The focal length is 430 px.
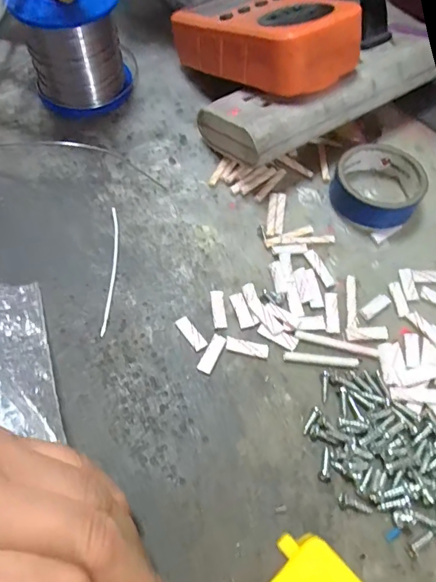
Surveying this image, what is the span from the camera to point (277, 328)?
0.22 m

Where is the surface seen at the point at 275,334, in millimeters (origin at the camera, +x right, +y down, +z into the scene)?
(29, 22, 222)

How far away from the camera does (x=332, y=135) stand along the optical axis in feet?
0.97

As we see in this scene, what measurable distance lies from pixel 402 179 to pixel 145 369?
0.19 metres

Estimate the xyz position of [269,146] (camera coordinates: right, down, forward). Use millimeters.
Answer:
(29, -81, 242)

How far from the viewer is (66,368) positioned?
0.21m

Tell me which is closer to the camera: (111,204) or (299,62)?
(299,62)

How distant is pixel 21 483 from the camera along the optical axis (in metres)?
0.13

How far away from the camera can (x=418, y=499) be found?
0.612 feet

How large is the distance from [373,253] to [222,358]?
0.11 meters

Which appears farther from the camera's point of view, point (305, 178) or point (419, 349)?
point (305, 178)

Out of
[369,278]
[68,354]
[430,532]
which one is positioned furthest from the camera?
[369,278]

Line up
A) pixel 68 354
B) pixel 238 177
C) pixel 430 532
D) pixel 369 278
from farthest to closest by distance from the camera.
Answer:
pixel 238 177 > pixel 369 278 > pixel 68 354 > pixel 430 532

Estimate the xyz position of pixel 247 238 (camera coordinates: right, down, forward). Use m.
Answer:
(0.017, -0.031, 0.254)

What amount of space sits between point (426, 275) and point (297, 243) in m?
0.07

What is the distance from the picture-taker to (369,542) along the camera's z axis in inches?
7.14

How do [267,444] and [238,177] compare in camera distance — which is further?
[238,177]

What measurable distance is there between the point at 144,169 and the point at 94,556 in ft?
0.70

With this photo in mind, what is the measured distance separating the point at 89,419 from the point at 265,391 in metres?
0.08

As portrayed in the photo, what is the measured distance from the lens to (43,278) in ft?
0.77

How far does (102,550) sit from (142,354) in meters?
0.10

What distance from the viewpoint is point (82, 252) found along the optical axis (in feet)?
0.80

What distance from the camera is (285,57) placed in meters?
0.23
